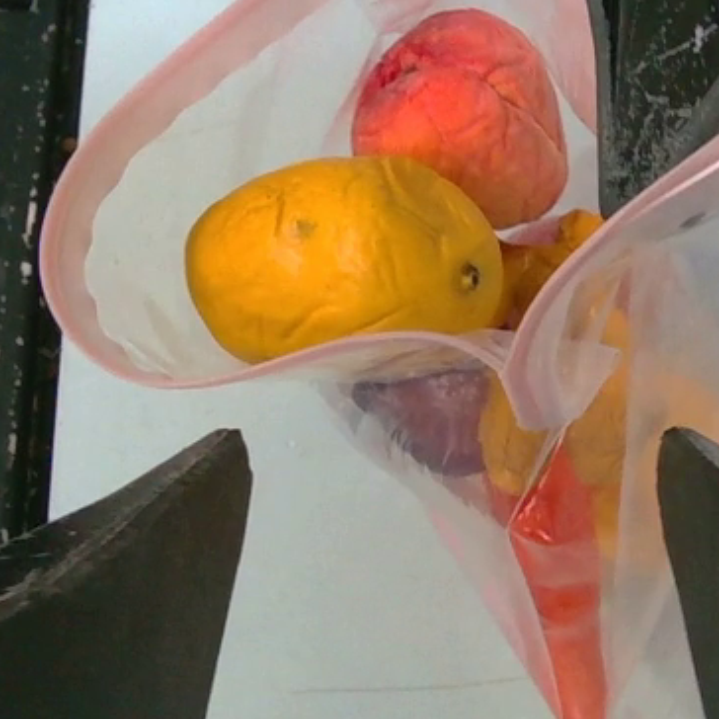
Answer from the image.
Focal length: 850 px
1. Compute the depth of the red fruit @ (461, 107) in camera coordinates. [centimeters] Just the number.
20.2
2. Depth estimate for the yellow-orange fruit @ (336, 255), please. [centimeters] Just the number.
17.5
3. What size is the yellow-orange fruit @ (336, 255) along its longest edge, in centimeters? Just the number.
7.0
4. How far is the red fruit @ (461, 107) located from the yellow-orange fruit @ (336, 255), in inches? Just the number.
2.1
